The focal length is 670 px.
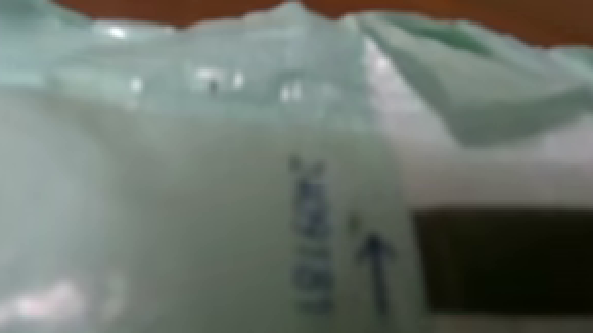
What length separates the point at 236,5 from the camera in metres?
0.589

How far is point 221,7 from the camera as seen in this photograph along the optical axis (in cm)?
58.5

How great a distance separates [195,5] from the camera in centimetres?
58.0

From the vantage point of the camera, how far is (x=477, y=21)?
0.642m
